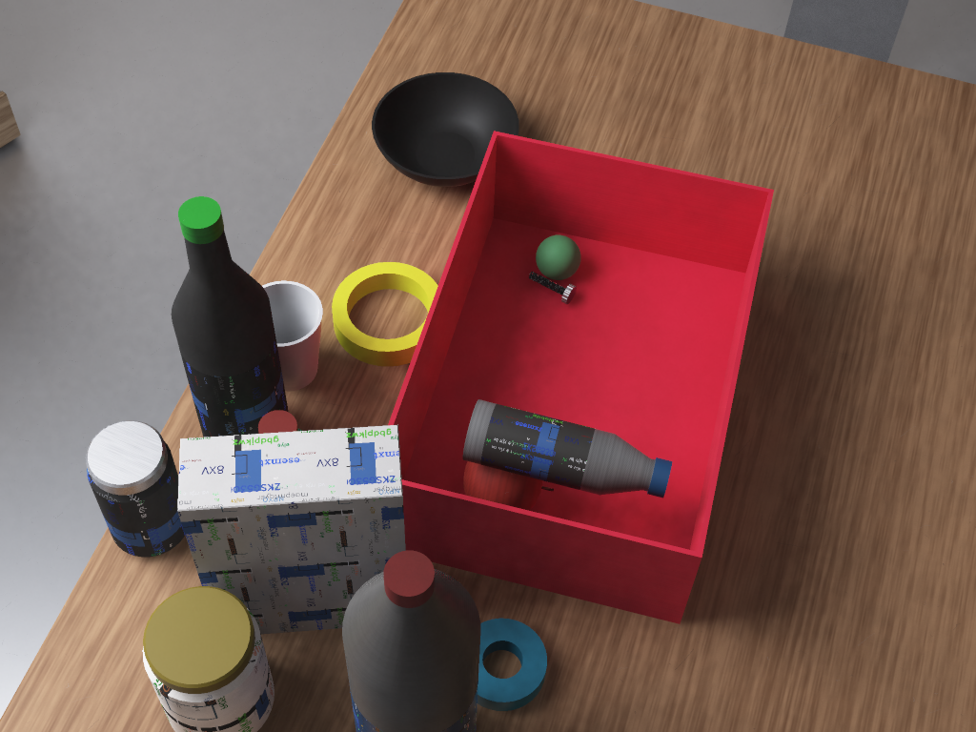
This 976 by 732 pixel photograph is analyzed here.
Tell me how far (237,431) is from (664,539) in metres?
0.370

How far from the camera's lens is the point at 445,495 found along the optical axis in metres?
1.073

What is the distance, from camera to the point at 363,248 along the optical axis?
53.63 inches

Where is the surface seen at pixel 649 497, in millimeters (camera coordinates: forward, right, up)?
(1210, 139, -113)

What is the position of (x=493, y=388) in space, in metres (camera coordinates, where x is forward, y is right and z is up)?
(1.270, 0.005, -0.020)

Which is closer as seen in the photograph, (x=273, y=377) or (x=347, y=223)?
(x=273, y=377)

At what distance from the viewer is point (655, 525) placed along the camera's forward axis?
1195mm

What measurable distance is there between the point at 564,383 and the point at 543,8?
0.506 meters

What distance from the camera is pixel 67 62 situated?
271.6cm

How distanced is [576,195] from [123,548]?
0.523 metres

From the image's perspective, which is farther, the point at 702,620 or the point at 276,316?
the point at 276,316

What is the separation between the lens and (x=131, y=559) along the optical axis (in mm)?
1168

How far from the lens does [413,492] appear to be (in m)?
1.083

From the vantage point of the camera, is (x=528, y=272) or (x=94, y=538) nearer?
(x=528, y=272)

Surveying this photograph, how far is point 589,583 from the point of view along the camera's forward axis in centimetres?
113.1

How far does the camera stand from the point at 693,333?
1.311 m

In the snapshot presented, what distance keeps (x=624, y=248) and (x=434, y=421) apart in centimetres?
27.2

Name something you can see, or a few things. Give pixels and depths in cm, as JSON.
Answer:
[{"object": "jar", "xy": [208, 662], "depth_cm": 98.8}]
